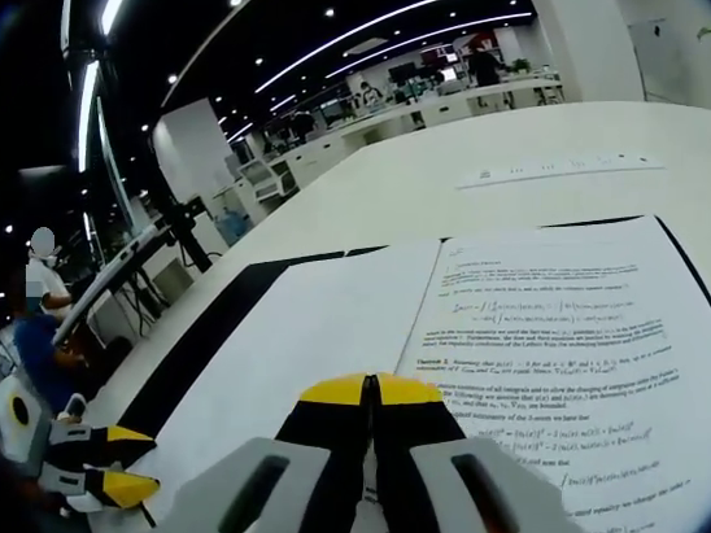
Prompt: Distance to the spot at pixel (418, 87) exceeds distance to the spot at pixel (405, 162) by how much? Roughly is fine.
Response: 405 cm

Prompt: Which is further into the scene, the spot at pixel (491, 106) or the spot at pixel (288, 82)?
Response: the spot at pixel (288, 82)

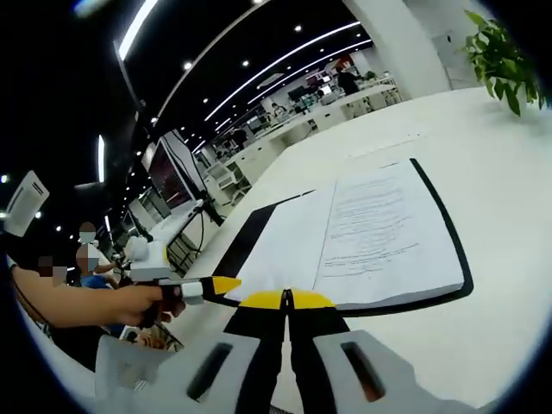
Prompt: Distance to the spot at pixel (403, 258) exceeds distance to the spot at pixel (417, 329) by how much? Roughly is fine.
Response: 6 cm

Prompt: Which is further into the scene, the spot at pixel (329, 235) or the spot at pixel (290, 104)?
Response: the spot at pixel (290, 104)

